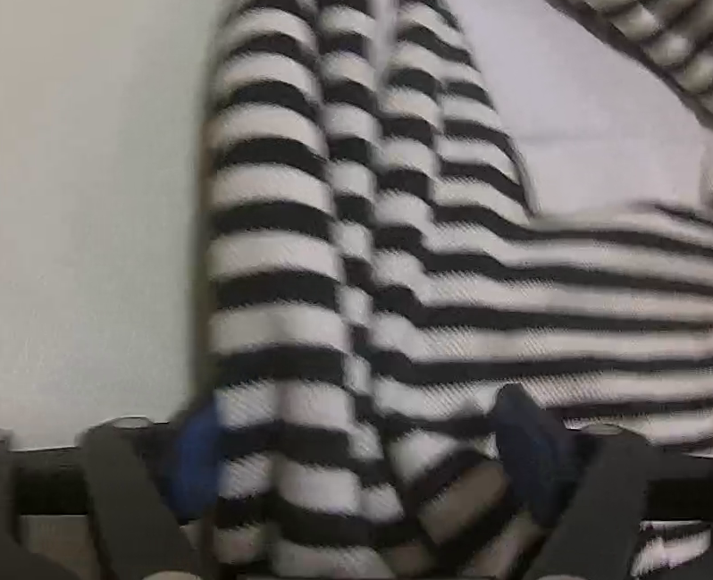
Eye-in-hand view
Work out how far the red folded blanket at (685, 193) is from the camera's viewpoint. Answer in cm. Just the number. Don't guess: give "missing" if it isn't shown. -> missing
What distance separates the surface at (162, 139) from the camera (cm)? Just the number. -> 18.3
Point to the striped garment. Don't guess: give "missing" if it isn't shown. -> (566, 264)
